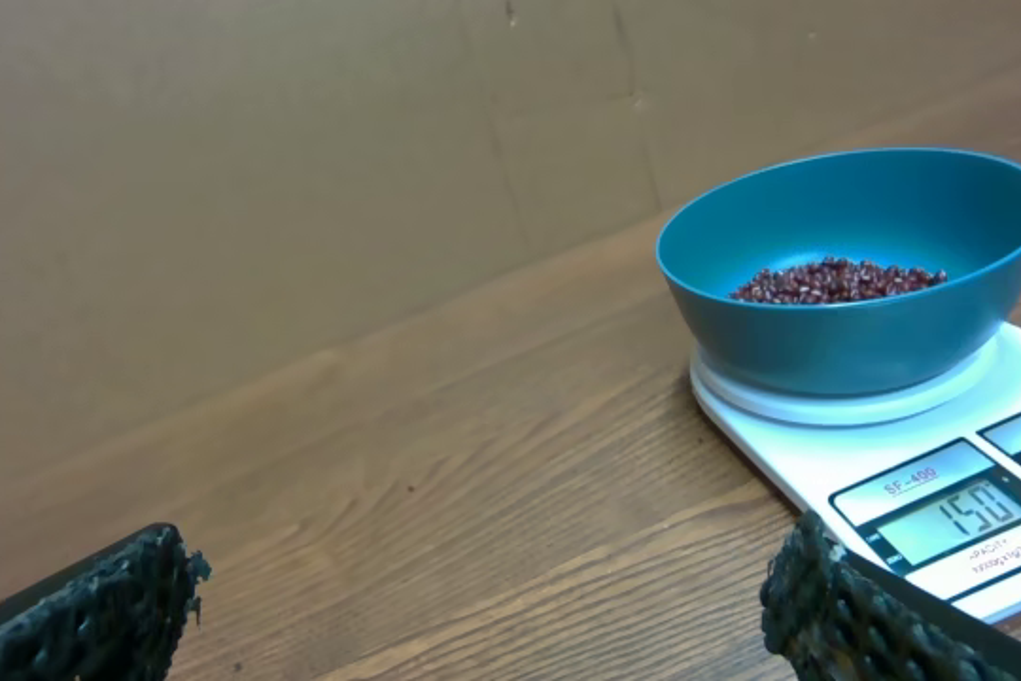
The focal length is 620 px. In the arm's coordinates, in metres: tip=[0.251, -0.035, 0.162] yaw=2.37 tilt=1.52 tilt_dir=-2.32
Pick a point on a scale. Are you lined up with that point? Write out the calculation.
Scale: at (940, 470)
Where the gripper would land if lowered straight down: below the picture
Error right in the picture: about 0.152 m
Error up in the picture: about 0.132 m
Picture right, in the arm's axes = (cos(yaw), sin(yaw)) = (cos(2.37), sin(2.37)) = (-0.717, 0.697)
Picture up, in the arm's axes = (-sin(yaw), cos(yaw)) = (-0.697, -0.717)
Move = error right * picture right + error up * picture up = 0.152 * (-0.717, 0.697) + 0.132 * (-0.697, -0.717) = (-0.201, 0.011) m
New position = tip + move = (0.251, -0.035) + (-0.201, 0.011) = (0.050, -0.024) m
Length of the move = sqrt((-0.201)^2 + 0.011^2) = 0.201 m
Lined up (within 0.02 m)? 0.201 >= 0.02, so no
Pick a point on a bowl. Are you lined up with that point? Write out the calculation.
Bowl: at (936, 209)
Where the gripper would land if lowered straight down: below the picture
Error right in the picture: about 0.218 m
Error up in the picture: about 0.252 m
Picture right, in the arm's axes = (cos(yaw), sin(yaw)) = (cos(2.37), sin(2.37)) = (-0.717, 0.697)
Picture up, in the arm's axes = (-sin(yaw), cos(yaw)) = (-0.697, -0.717)
Move = error right * picture right + error up * picture up = 0.218 * (-0.717, 0.697) + 0.252 * (-0.697, -0.717) = (-0.332, -0.029) m
New position = tip + move = (0.251, -0.035) + (-0.332, -0.029) = (-0.081, -0.064) m
Length of the move = sqrt((-0.332)^2 + (-0.029)^2) = 0.333 m
Lined up (within 0.02 m)? 0.333 >= 0.02, so no
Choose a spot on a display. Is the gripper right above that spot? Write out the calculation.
Display: at (970, 511)
Where the gripper would land if lowered straight down: below the picture
Error right in the picture: about 0.151 m
Error up in the picture: about 0.112 m
Picture right, in the arm's axes = (cos(yaw), sin(yaw)) = (cos(2.37), sin(2.37)) = (-0.717, 0.697)
Picture up, in the arm's axes = (-sin(yaw), cos(yaw)) = (-0.697, -0.717)
Move = error right * picture right + error up * picture up = 0.151 * (-0.717, 0.697) + 0.112 * (-0.697, -0.717) = (-0.186, 0.025) m
New position = tip + move = (0.251, -0.035) + (-0.186, 0.025) = (0.065, -0.010) m
Length of the move = sqrt((-0.186)^2 + 0.025^2) = 0.188 m
Lined up (within 0.02 m)? 0.188 >= 0.02, so no
